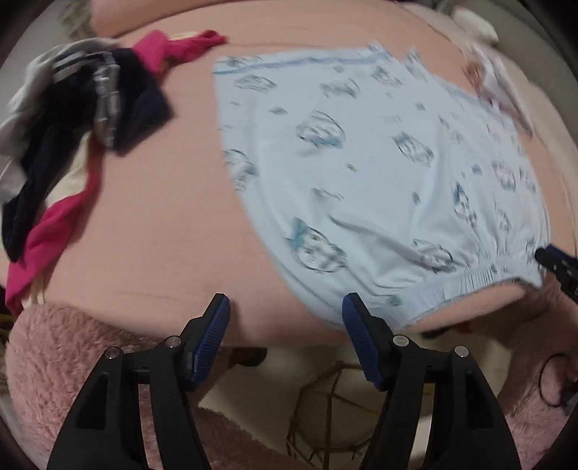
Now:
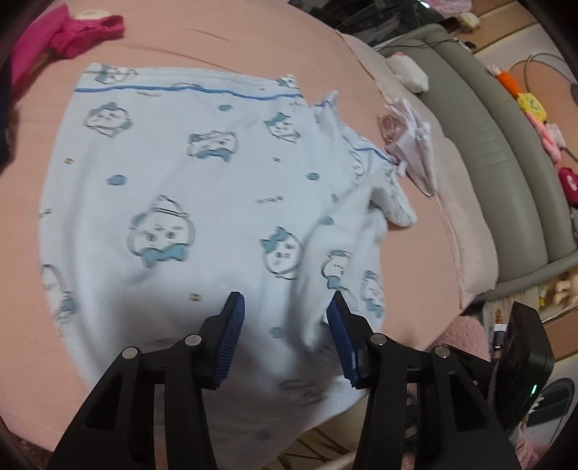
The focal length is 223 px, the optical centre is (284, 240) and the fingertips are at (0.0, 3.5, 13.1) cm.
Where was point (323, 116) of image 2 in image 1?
[413, 67]
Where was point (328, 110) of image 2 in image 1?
[416, 63]
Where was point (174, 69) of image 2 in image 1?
[287, 52]
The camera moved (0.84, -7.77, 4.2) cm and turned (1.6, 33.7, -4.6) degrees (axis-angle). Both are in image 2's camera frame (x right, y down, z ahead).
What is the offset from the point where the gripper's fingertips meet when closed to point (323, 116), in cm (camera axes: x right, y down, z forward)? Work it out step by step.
Same point in image 1: (413, 67)
Lens distortion: too large to triangulate
Estimated depth ≈ 23.9 cm
Right of the camera ≈ 4.7 cm
Down from the camera ≈ -15.0 cm
Offset = (right, down, depth) - fingertips = (4.7, -15.0, 23.9) - (0.0, 3.5, 13.1) = (4.7, -18.5, 10.8) cm
Between the fingers? no
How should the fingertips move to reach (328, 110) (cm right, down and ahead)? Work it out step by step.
Same point in image 1: (416, 63)
Lens distortion: too large to triangulate
Estimated depth ≈ 24.4 cm
Right of the camera ≈ 5.6 cm
Down from the camera ≈ -16.4 cm
Offset = (right, down, depth) - fingertips = (5.6, -16.4, 24.4) - (0.0, 3.5, 13.1) = (5.6, -19.9, 11.3) cm
Between the fingers? no
